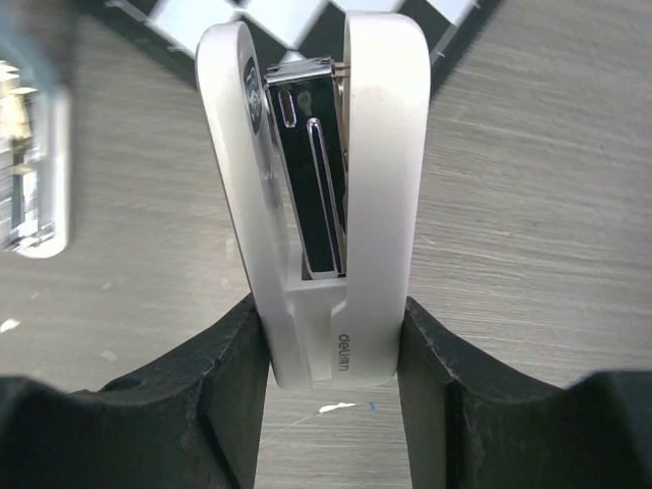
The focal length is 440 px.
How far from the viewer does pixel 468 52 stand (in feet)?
0.947

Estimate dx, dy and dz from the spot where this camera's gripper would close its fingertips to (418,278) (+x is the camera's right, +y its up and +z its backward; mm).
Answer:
(66, -5, -174)

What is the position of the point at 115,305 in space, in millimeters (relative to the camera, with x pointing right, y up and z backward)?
(-142, -41, -301)

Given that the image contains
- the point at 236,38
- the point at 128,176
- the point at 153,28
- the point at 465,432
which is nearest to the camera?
the point at 465,432

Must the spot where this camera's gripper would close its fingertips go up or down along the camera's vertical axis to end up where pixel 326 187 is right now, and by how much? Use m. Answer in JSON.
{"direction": "up", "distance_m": 0.033}

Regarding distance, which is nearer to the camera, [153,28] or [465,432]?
[465,432]

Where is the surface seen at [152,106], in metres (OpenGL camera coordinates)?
(-0.106, 0.085, -0.275)

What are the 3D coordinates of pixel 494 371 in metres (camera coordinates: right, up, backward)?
(0.031, -0.023, -0.080)

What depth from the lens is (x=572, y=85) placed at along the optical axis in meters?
0.303

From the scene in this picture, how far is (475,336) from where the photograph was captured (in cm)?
34.0

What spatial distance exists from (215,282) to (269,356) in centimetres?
18.3

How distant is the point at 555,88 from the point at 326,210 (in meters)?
0.271

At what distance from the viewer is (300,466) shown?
0.348m

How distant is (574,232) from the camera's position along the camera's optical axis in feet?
1.081

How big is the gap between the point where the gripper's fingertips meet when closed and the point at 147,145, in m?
0.192

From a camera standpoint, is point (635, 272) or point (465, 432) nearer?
point (465, 432)

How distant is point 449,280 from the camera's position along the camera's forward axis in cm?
32.6

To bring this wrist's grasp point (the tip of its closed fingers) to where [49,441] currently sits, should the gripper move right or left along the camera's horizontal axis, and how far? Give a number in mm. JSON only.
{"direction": "left", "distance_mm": 28}

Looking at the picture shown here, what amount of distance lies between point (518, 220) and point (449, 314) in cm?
8.7

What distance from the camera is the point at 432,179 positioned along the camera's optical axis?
307 millimetres

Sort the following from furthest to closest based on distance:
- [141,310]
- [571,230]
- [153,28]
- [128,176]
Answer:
[571,230] > [141,310] > [128,176] > [153,28]

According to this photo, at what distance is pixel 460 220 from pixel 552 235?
76mm

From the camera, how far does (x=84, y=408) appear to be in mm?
44

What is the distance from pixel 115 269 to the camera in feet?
0.969

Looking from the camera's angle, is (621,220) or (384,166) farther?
(621,220)

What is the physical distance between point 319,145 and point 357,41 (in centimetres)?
2.4

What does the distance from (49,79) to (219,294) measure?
6.37 inches
